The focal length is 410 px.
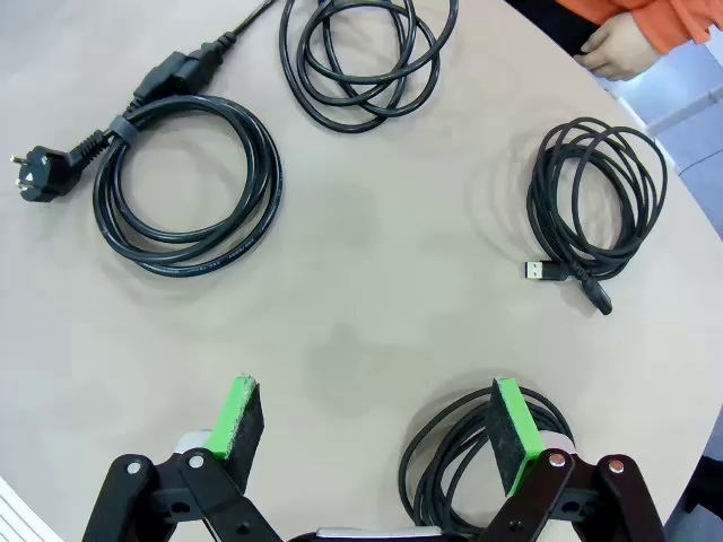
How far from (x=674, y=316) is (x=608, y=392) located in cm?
11.4

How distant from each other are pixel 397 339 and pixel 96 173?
23.6cm

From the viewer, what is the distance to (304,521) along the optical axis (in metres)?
0.23

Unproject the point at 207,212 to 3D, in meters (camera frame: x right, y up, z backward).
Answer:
(-0.100, 0.043, -0.248)

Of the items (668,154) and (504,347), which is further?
(668,154)

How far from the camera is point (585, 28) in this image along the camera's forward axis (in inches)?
18.22

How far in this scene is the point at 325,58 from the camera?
0.906 ft

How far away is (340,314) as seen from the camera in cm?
25.6

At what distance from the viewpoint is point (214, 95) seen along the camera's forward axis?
25.8 cm

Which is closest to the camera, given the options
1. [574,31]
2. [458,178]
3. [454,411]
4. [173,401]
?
[173,401]

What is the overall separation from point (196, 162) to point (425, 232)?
0.16m

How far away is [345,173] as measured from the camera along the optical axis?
267 mm

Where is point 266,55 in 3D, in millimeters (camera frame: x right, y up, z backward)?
(-72, 166, -268)

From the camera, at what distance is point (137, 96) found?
0.759 ft

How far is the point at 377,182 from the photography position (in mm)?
270

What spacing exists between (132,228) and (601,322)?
1.155 feet

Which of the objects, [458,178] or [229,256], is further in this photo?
[458,178]
